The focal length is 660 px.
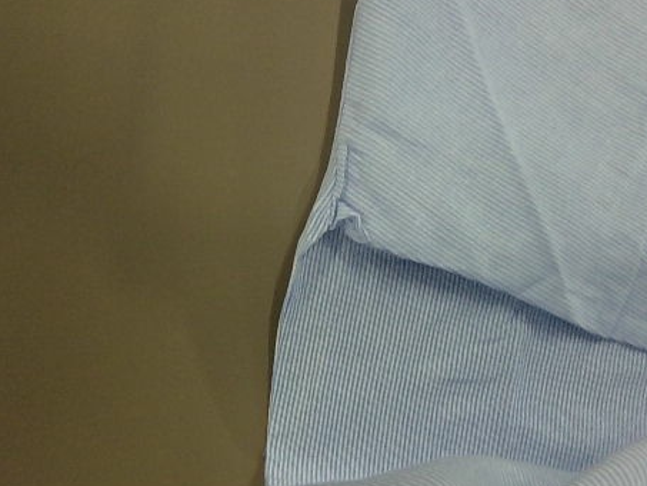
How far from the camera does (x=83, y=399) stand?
0.339 metres

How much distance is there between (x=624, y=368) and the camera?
0.361 meters

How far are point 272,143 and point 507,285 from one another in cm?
14.7

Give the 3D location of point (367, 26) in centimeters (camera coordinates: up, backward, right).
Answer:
(11.5, -35.3, 2.4)

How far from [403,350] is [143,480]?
0.487 feet

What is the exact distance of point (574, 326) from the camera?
14.09 inches

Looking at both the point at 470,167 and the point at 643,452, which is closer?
the point at 643,452

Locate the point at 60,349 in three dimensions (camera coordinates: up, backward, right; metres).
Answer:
(-0.054, -0.339, -0.133)

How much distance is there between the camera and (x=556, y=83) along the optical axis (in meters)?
0.360

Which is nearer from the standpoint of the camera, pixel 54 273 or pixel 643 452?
pixel 643 452

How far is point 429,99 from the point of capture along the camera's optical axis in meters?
0.354

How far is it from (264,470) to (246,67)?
0.688 ft

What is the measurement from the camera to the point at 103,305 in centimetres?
34.1

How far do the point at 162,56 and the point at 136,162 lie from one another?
2.22 inches

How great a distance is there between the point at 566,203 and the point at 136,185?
0.751ft

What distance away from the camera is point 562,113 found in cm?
36.0

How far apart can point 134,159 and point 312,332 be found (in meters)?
0.128

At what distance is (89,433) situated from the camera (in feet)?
1.111

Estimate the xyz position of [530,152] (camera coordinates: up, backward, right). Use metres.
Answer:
(0.049, -0.358, 0.112)

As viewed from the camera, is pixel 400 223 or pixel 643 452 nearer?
pixel 643 452

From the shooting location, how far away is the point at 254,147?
349 millimetres
